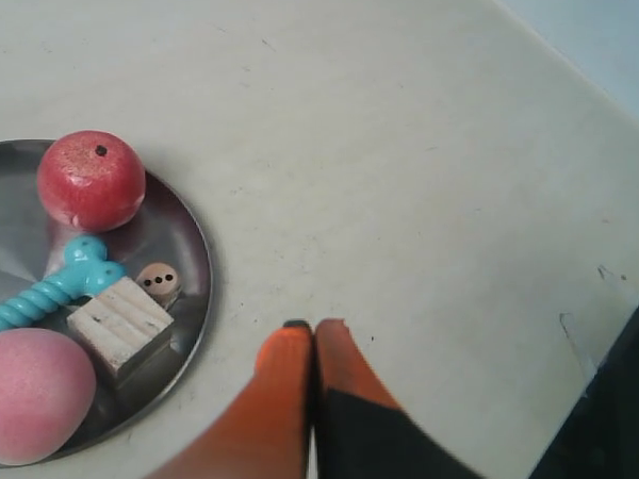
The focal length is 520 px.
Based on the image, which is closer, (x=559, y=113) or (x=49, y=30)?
(x=49, y=30)

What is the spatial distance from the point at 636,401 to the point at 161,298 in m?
0.468

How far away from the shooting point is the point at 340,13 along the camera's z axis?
0.758 metres

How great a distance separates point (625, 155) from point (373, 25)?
1.394 ft

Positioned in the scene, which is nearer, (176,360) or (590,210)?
(176,360)

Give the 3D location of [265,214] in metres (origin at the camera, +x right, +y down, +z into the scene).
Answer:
(-0.053, -0.025, 0.516)

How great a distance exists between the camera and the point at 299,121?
1.981 feet

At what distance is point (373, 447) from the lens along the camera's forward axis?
0.234 feet

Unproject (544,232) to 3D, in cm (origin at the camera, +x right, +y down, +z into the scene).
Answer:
(27.0, -0.9, 63.8)

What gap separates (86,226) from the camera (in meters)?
0.413

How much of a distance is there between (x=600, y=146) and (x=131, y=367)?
723mm

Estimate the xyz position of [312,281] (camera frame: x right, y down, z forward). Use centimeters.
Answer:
(-0.7, 3.9, 49.2)

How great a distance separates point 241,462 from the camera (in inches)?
2.60

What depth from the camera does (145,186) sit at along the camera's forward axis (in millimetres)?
470

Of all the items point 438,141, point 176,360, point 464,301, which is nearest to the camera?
point 176,360

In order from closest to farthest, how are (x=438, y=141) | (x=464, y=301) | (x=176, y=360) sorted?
(x=176, y=360) → (x=464, y=301) → (x=438, y=141)

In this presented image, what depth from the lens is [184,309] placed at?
0.432 metres

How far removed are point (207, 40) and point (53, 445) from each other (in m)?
0.482

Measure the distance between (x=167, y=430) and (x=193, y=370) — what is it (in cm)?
4.6

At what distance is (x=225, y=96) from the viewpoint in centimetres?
58.7

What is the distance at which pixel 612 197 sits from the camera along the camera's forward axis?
726 mm

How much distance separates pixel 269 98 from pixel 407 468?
1.906ft

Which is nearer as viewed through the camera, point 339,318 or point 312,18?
point 339,318
